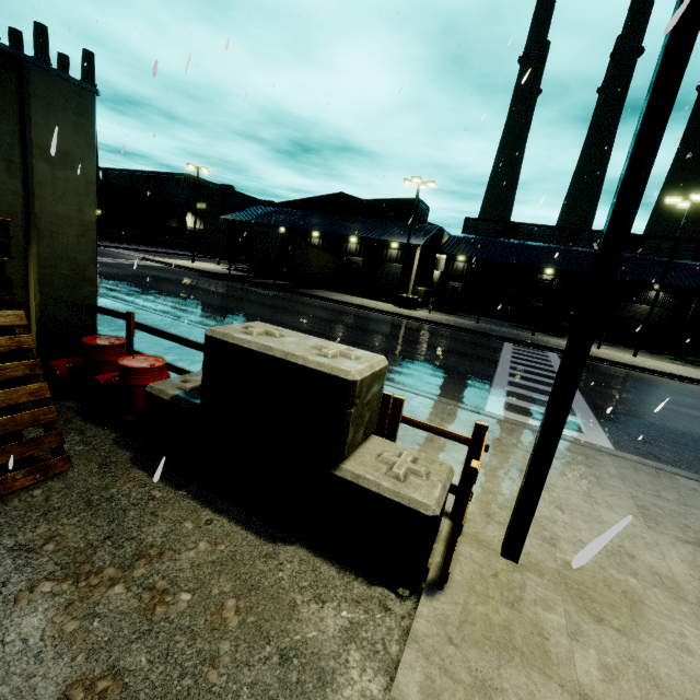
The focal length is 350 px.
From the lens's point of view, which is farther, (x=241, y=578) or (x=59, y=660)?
(x=241, y=578)

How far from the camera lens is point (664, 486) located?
608 centimetres

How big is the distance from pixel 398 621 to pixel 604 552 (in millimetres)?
2825

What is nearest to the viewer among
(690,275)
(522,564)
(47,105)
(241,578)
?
(241,578)

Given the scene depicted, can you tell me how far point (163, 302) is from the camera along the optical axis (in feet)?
52.1

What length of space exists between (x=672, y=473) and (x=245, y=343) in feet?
26.6

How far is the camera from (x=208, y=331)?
4.01 meters

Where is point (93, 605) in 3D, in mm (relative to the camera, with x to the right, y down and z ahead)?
(-2050, 2041, 2797)

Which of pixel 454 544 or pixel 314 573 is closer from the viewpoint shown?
pixel 454 544

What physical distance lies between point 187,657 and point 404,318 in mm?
22571

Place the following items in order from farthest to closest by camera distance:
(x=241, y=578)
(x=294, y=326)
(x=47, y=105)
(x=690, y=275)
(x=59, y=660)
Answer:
(x=690, y=275) > (x=294, y=326) > (x=47, y=105) > (x=241, y=578) > (x=59, y=660)

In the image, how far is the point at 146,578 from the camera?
309 centimetres

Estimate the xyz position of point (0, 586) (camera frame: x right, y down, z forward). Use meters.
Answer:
(-2.81, 1.91, 2.82)

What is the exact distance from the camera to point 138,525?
3.62m

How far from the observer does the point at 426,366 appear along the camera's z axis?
12.4m

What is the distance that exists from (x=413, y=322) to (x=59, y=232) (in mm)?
19942

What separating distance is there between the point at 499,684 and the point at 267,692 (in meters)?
1.69

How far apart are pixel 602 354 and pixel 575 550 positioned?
21498 millimetres

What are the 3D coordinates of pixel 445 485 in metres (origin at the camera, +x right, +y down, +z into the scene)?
(0.98, 1.38, 3.58)

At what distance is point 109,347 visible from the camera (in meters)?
5.65

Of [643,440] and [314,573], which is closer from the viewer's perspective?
[314,573]

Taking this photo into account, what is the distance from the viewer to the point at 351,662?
8.89 ft

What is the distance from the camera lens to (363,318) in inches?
837
